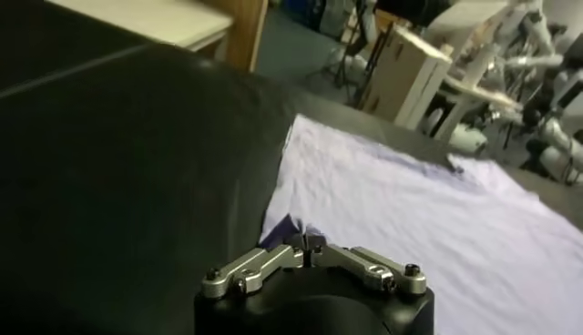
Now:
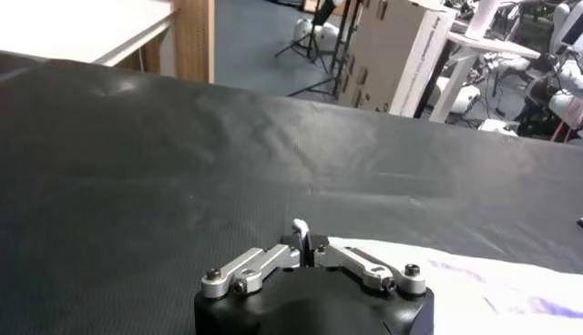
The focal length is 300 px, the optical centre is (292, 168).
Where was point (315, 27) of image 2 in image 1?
[346, 57]
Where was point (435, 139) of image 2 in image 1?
[389, 132]
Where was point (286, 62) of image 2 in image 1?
[315, 84]
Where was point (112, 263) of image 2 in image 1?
[200, 131]
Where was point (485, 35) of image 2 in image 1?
[480, 85]
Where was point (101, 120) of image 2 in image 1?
[191, 78]
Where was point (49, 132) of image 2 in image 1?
[166, 77]
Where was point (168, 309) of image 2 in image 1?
[223, 150]
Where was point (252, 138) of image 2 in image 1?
[272, 104]
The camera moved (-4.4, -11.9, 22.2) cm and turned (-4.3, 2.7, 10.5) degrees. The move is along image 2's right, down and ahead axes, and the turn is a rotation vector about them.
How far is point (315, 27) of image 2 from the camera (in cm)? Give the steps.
In image 1: (346, 57)
Lens distortion: small
With the camera's turn undone = (346, 57) rotated by (4.3, -2.7, -10.5) degrees = (309, 24)
Disparity in x = 309 − 315 = -6 px, too small to triangulate
Depth ≈ 334.1 cm
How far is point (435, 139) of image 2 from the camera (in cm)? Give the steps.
In image 1: (389, 132)
Lens distortion: small
With the camera's turn undone = (389, 132) rotated by (4.3, -2.7, -10.5) degrees = (365, 94)
Disparity in x = 365 − 435 = -70 px
Pixels from centre = 365 − 292 = 73 px
Depth = (focal length × move right − pixels from centre × move ahead) / disparity = (300 × (-4.4) − 73 × 22.2) / (-70) = (-1320 − 1620.6) / (-70) = -2940.6 / (-70) = 42.0 cm
